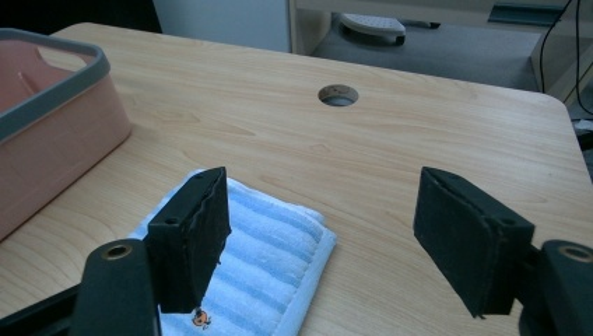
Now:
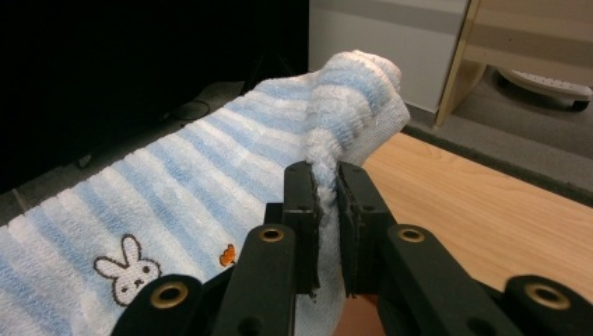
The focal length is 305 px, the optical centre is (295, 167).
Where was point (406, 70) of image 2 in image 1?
[255, 26]
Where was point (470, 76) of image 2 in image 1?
[316, 27]
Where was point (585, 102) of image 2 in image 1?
[402, 37]
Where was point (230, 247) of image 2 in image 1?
out of view
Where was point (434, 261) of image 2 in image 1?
on the gripper
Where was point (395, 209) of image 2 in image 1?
[156, 77]
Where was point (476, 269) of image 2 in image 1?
[200, 94]
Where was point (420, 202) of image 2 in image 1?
[176, 70]
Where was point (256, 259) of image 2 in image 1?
on the gripper
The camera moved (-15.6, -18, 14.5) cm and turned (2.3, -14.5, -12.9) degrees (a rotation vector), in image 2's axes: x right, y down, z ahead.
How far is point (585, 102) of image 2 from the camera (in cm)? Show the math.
Match in image 1: (402, 37)
Lens distortion: small
Without the rotation = (402, 37) rotated by (-2.3, 14.5, 12.9) degrees = (527, 73)
Shift in x = 527 − 585 = -58 px
Pixels from centre = 527 − 295 = 232 px
Depth = (focal length × move right − pixels from centre × move ahead) ÷ shift = (305 × (-15.6) − 232 × 14.5) ÷ (-58) = (-4758 − 3364) ÷ (-58) = -8122 ÷ (-58) = 140.0 cm
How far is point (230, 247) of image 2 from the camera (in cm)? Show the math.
Match in image 1: out of view, so can't triangulate
Depth ≈ 11.0 cm
